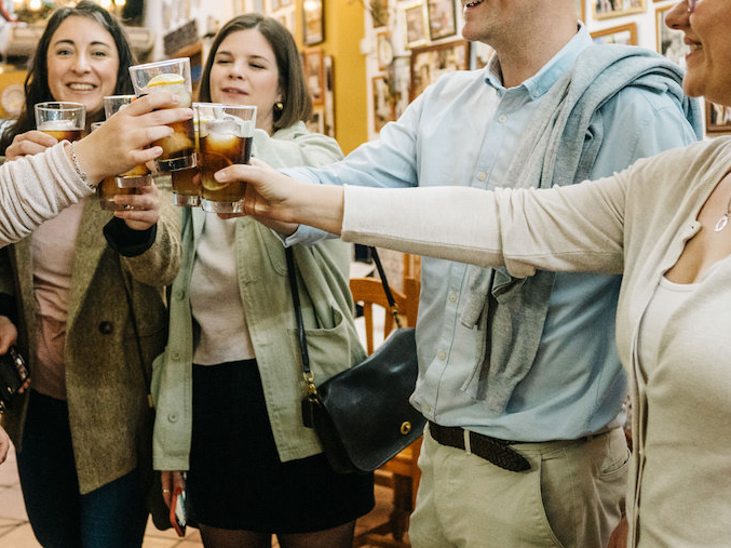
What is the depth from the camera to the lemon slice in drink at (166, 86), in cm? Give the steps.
Edge pixels: (146, 85), (191, 101)
Physical size across the line of sight ≈ 8.2 cm
Apparent size = √((191 - 146)² + (101 - 85)²) = 48 px
Focal length ≈ 870 px
Distance = focal length × physical size / apparent size = 870 × 8.2 / 48 = 148.6 cm
